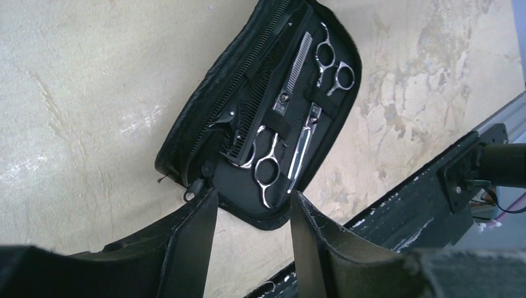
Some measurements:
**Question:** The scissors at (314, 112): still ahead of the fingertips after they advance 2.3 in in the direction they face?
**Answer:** Yes.

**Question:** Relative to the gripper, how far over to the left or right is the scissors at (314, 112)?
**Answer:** 0.054 m right or so.

